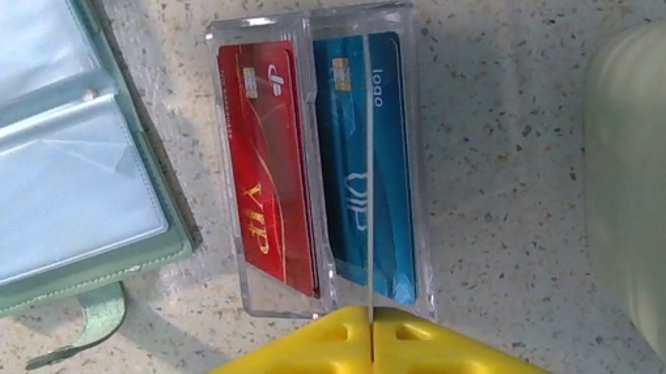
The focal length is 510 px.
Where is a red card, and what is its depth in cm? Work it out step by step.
Position in the image: (257, 72)
Opposite edges: (253, 43), (285, 283)
Size in pixels = sqrt((285 - 253)^2 + (283 - 43)^2) = 242 px
Real size: about 8.7 cm
Depth = focal length * real size / size in pixels = 510 * 8.7 / 242 = 18.3 cm
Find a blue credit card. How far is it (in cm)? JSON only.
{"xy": [339, 56], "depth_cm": 16.2}
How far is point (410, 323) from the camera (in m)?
0.082
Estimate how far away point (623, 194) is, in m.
0.173
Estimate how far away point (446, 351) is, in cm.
7.2
